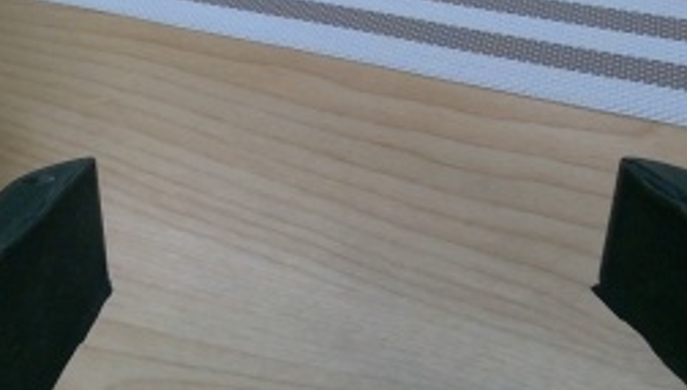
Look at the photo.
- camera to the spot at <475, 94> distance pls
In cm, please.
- Roughly 19.0 cm.
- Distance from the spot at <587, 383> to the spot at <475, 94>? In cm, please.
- About 9.0 cm apart.
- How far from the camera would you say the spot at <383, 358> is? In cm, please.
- I'd estimate 14.7 cm.
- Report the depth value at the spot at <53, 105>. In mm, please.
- It's 197 mm away.
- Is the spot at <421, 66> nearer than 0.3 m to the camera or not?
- Yes
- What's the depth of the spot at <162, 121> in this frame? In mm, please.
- 190 mm or so.
